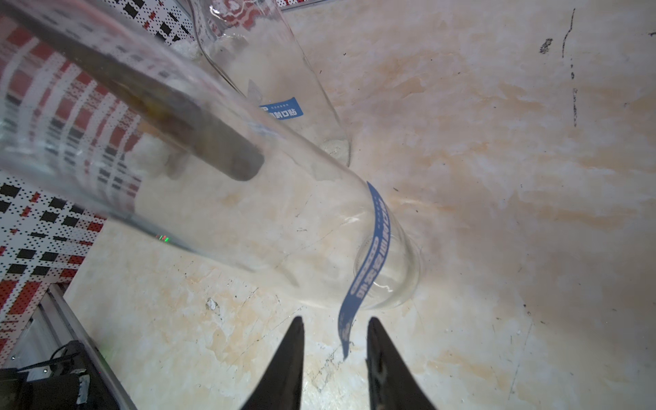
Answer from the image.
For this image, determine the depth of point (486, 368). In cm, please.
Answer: 19.1
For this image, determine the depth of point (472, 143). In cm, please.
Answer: 25.6
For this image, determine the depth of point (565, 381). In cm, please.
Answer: 17.1
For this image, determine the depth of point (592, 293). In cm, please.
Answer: 18.0
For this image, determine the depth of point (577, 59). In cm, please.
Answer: 24.1
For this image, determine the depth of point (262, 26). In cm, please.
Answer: 16.2
